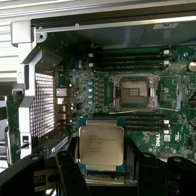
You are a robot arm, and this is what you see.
| distance camera to the cpu near (100, 143) | 14 cm |
| range to pixel (63, 125) | 36 cm |
| depth of pixel (55, 181) | 10 cm |
| distance camera to pixel (153, 134) | 34 cm |
| deeper object, pixel (64, 121) vs pixel (56, 65) | Pixel (64, 121) |
| 3D dist the cpu near (100, 143) to pixel (92, 35) | 17 cm |
| camera depth of pixel (92, 35) | 24 cm |
| range to pixel (170, 48) | 33 cm |
